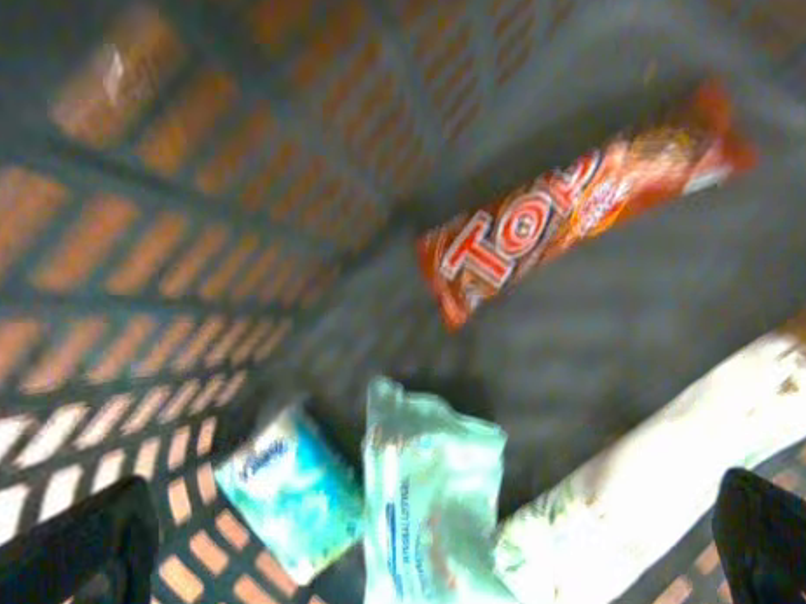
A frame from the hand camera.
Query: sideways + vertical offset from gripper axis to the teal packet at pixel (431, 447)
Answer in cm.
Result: 0.4 left; 10.8 down
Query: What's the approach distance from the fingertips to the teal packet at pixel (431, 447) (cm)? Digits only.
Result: 14.2
